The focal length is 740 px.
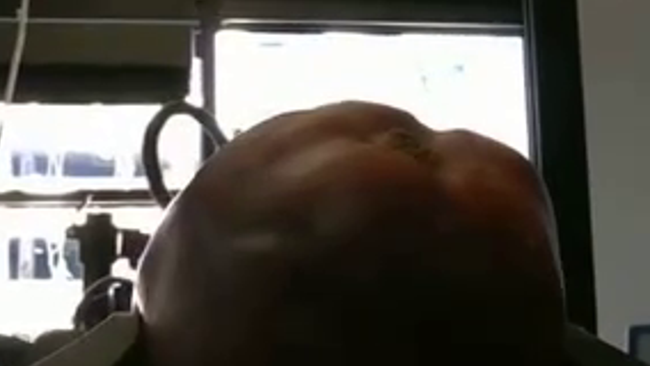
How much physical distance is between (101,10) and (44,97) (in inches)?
18.28

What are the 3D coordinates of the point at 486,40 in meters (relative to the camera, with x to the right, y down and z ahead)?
(0.729, -0.651, 3.473)

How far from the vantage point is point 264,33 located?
130.37 inches

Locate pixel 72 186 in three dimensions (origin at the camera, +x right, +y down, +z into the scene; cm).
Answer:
(-115.9, 1.6, 331.6)

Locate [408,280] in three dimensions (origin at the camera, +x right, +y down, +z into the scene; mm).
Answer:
(9, 11, 83)

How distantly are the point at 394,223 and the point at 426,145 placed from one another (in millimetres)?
16

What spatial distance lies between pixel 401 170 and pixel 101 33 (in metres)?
3.353

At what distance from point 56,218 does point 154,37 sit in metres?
0.929

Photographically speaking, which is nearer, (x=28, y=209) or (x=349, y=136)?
(x=349, y=136)

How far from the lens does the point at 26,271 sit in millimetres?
3225

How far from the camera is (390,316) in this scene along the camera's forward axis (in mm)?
83

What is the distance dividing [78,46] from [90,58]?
71 millimetres

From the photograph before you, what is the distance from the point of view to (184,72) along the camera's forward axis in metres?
3.320

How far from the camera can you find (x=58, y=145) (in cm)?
331.7

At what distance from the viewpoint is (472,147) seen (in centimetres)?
9.8

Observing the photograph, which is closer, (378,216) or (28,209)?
(378,216)

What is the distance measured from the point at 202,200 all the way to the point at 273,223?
0.012m

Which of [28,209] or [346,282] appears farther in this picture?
[28,209]

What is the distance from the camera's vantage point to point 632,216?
128.91 inches

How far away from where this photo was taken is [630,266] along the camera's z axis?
3244mm

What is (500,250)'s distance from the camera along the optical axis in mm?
87
